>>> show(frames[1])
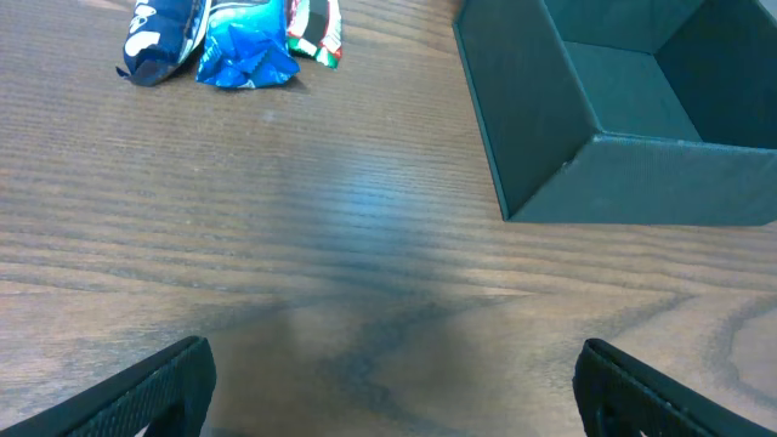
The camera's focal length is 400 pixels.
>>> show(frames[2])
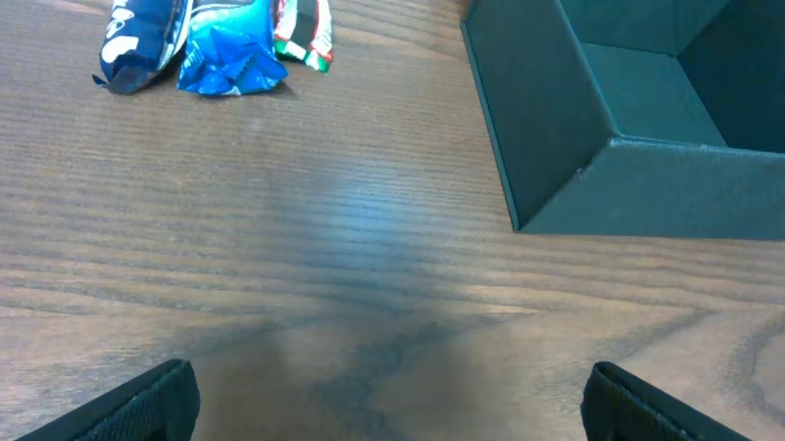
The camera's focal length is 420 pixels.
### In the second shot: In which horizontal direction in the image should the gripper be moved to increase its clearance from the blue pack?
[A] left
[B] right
B

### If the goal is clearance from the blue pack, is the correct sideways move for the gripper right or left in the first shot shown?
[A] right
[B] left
A

